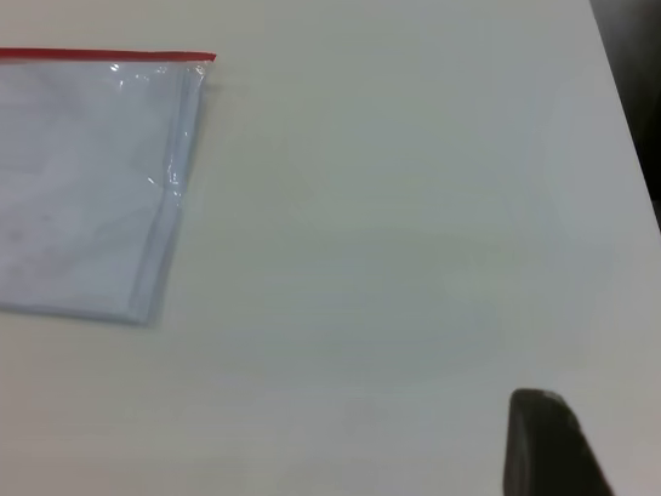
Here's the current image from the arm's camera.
Q: What distance is there between the bag @ 64,184 and the point at 47,475? In cm, please. Digits only.
A: 22.1
Q: How far off is the point at 134,278 from the point at 427,304? In cm, please. Digits only.
A: 21.1
Q: So how far away from us is the bag @ 64,184 in this picture? In cm, please. Digits only.
A: 57.0
Q: Let me know how far beyond the point at 592,410 the point at 406,178 sits along the viewing direction. In cm, please. Digits only.
A: 9.5
Q: need distance the point at 406,178 to the point at 210,77
In cm, please. Digits only.
A: 19.5
Q: How far away from the viewer does the point at 134,278 sit? In cm, please. Digits only.
A: 53.0
